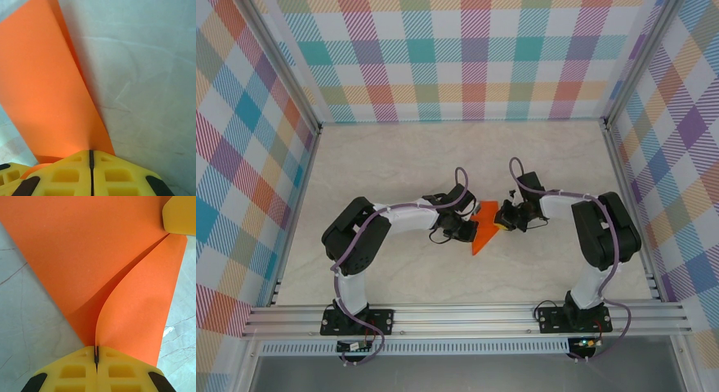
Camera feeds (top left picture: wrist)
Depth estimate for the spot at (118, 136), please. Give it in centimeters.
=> approx. 7.4 centimeters
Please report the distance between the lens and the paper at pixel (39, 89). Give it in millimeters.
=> approx. 90 millimeters
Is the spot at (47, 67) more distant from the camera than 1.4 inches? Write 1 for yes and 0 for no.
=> 1
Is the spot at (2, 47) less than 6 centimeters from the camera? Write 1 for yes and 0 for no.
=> 0
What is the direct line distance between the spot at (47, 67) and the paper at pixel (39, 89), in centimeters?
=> approx. 1.8 centimeters
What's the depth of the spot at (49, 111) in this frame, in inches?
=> approx. 3.8 inches
